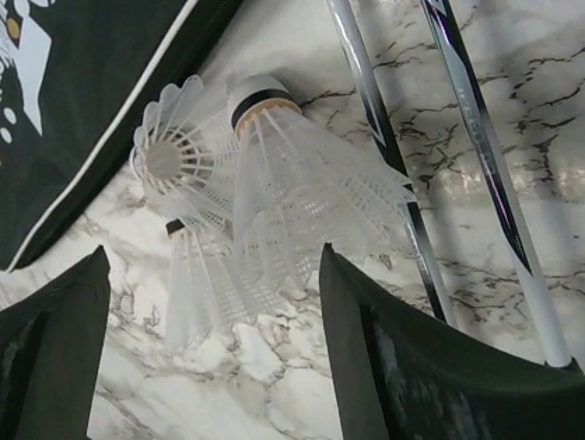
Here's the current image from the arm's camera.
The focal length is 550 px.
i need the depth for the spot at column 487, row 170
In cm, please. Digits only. 16.5
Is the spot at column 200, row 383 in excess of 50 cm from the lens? no
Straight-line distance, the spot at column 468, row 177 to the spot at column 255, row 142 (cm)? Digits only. 7.3
